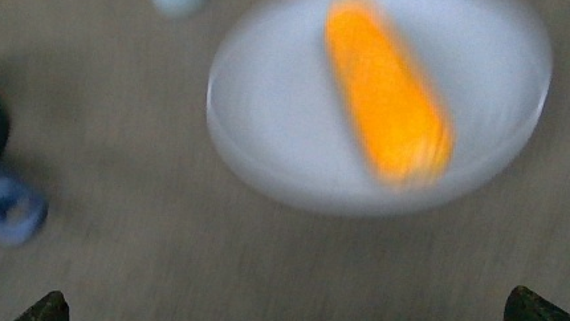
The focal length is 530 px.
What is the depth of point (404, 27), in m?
0.401
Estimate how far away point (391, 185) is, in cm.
31.1
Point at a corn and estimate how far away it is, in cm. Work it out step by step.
Pixel: (387, 93)
Opposite edges: (345, 107), (422, 75)
Apparent size = √((422 - 345)² + (107 - 75)²) = 83 px
True size ≈ 5.1 cm
Depth = focal length × true size / apparent size = 530 × 5.1 / 83 = 32.6 cm
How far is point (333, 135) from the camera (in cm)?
35.6
